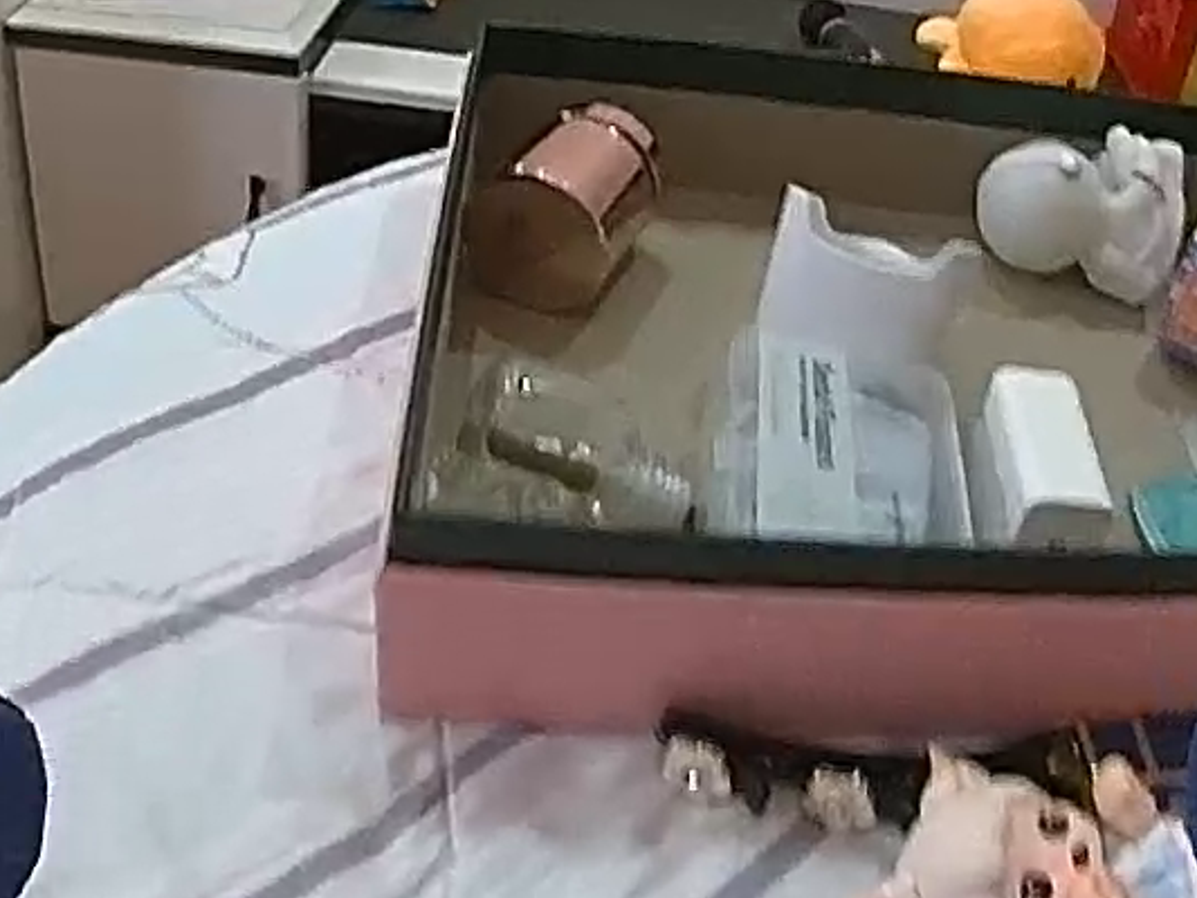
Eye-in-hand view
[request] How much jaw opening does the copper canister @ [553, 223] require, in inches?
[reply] Around 1.6 in across.
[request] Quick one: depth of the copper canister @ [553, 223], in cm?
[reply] It's roughly 39.0 cm from the lens.
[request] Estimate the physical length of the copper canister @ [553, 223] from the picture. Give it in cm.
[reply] around 6.8 cm
